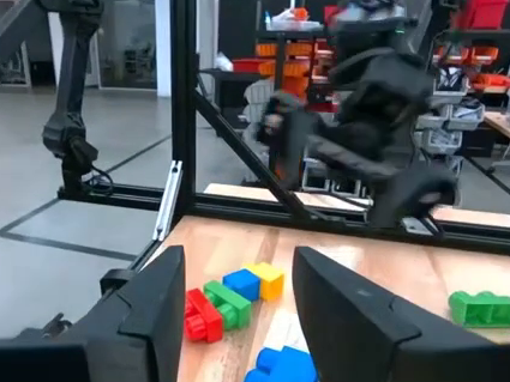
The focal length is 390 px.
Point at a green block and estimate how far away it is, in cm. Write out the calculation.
Pixel: (486, 309)
Edge pixels: (484, 291), (484, 327)
Apparent size = 327 - 291 = 36 px
Real size ~ 4.2 cm
Distance from the camera = focal length * real size / apparent size = 390 * 4.2 / 36 = 45.5 cm
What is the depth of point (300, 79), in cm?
253.4
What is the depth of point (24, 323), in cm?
161.9
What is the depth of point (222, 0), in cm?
426.3
